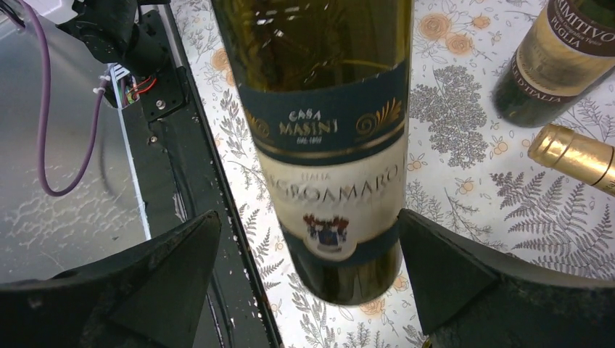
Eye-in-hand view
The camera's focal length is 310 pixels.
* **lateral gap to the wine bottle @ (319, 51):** 0.4 cm to the right
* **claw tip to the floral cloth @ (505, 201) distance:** 28.8 cm
